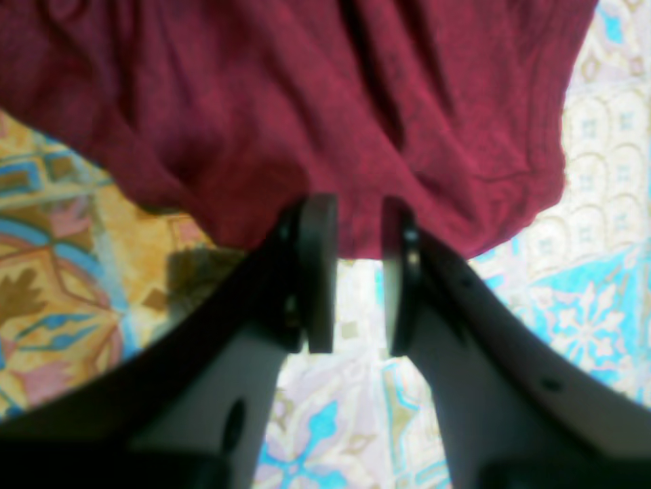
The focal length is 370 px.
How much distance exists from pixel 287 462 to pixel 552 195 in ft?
0.59

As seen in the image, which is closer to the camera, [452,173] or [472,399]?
[472,399]

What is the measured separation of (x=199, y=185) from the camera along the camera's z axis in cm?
13.3

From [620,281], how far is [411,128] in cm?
17.1

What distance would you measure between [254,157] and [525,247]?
141 millimetres

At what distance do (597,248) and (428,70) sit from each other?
0.14 m

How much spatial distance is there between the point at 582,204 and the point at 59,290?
23.8cm

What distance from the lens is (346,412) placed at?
0.17 meters

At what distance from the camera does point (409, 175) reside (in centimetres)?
15.3

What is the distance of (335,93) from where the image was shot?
0.14 m

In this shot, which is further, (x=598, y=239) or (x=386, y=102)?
(x=598, y=239)

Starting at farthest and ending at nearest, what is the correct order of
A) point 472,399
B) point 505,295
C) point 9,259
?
point 505,295
point 9,259
point 472,399

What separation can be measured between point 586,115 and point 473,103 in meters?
0.07

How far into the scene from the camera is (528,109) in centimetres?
16.9

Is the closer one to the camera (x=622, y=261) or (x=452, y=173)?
(x=452, y=173)

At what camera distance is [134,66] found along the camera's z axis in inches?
4.83

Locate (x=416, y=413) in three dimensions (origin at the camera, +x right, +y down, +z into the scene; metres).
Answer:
(0.046, 0.084, 0.182)

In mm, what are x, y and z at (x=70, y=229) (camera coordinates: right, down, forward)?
(-82, -5, 126)

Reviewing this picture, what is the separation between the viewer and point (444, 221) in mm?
163

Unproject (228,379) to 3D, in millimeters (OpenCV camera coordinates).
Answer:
(-17, 24, 67)

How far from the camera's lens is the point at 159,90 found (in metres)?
0.12

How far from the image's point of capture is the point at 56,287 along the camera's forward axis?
0.13 m

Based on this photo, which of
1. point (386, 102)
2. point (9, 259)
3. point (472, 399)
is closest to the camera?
point (472, 399)
